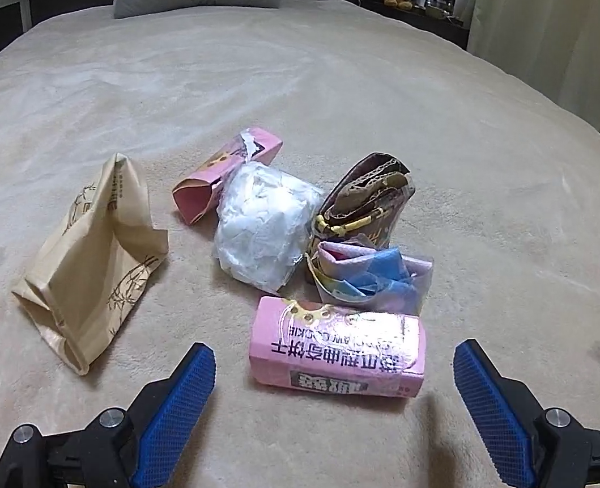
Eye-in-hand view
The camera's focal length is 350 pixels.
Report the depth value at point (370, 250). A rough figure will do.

5 inches.

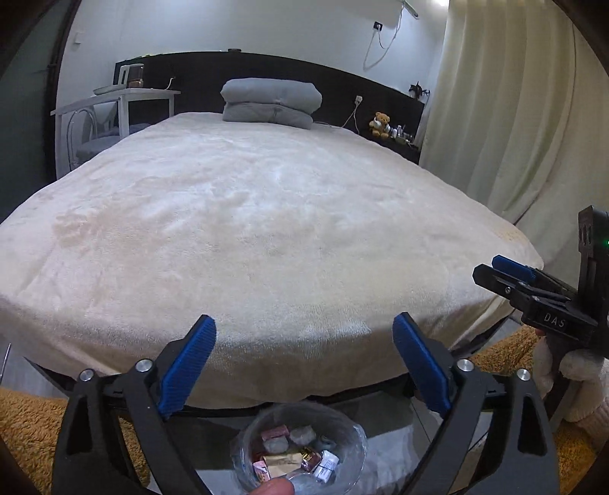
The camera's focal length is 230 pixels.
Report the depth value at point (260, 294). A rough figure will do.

9 inches.

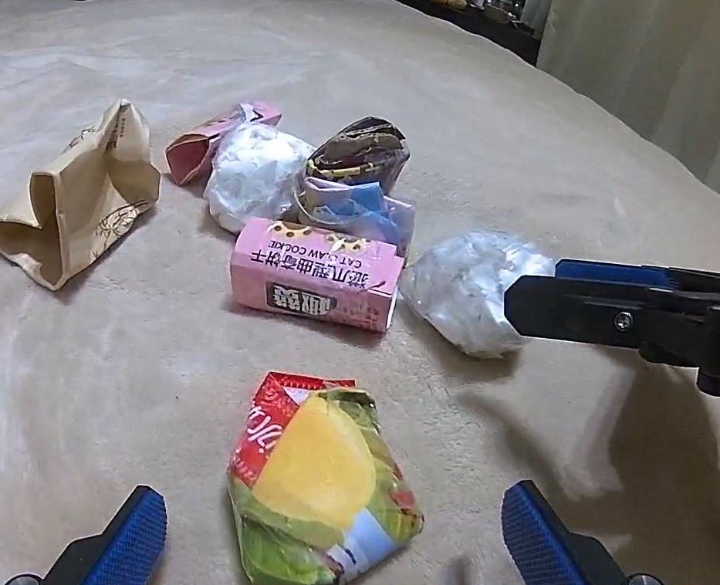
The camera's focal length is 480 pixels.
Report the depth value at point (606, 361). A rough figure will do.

8 inches.

